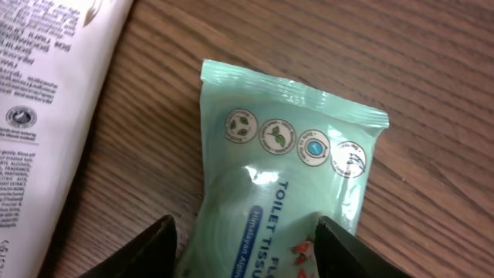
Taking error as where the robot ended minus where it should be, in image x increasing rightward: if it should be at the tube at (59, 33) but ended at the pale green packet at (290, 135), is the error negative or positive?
positive

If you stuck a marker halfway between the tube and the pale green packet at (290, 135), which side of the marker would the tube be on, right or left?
left

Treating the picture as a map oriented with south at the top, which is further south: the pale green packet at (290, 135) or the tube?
the tube

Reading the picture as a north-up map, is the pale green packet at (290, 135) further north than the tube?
no

